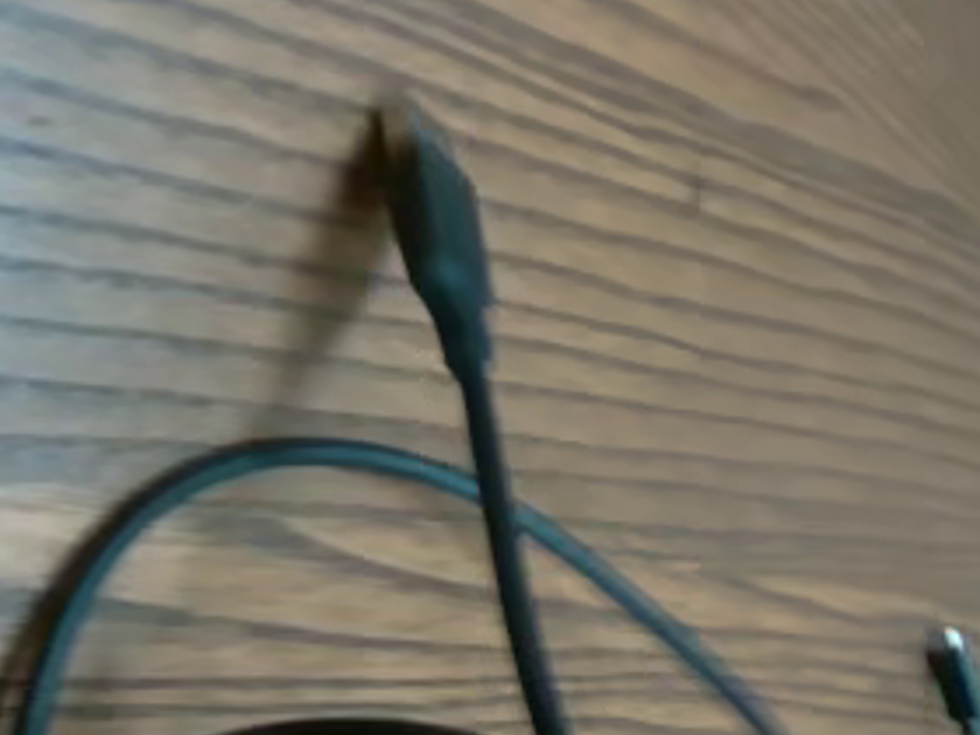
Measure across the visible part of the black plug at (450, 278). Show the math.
True size ~ 4.3 cm
Edge pixels: (407, 104), (475, 375)
Apparent size = sqrt((475 - 407)**2 + (375 - 104)**2) = 279 px
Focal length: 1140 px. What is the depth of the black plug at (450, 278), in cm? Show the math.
Distance = focal length * true size / apparent size = 1140 * 4.3 / 279 = 17.6 cm
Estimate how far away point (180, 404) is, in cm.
15.0
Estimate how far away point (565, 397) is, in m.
0.210
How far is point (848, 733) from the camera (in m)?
0.316
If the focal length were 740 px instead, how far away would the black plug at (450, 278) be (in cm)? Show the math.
Distance = focal length * true size / apparent size = 740 * 4.3 / 279 = 11.4 cm
